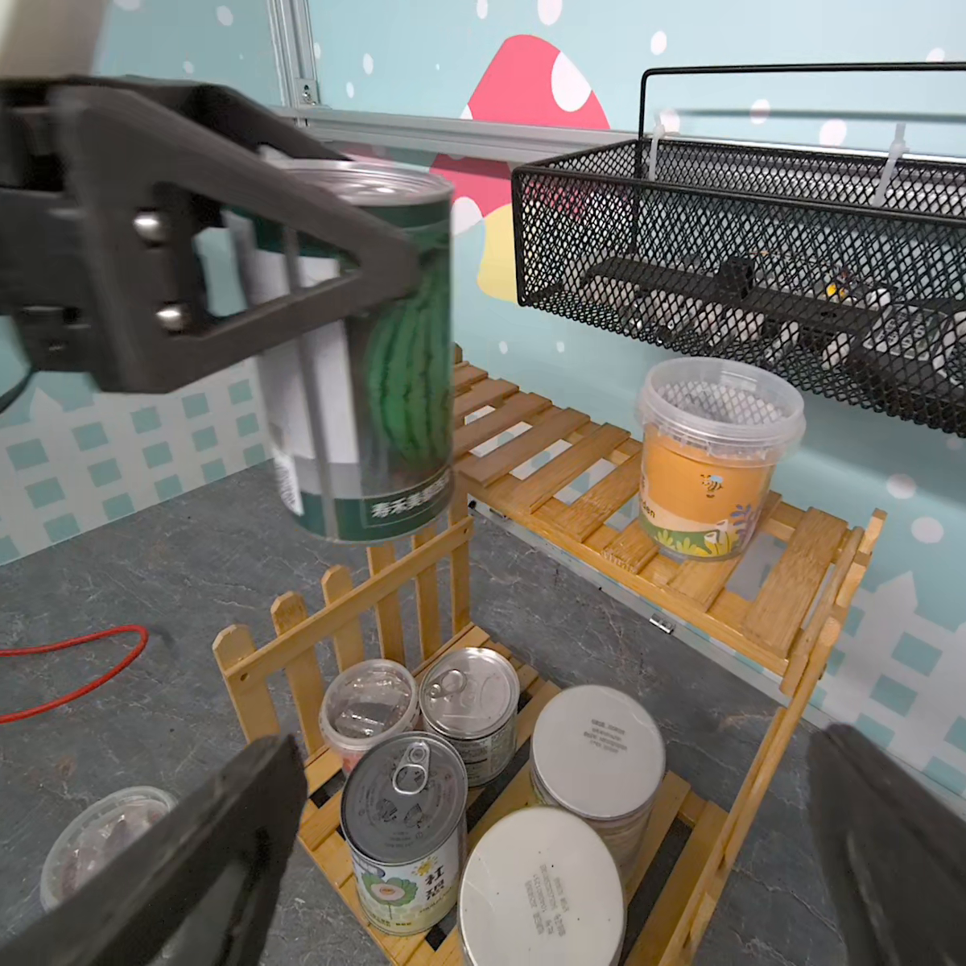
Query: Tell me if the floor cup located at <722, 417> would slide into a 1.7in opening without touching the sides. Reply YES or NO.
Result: NO
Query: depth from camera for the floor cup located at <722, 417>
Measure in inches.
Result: 8.9in
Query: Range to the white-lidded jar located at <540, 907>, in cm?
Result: 27.2cm
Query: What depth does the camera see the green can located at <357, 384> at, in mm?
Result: 183mm
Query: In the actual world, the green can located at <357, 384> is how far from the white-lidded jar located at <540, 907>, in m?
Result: 0.256m
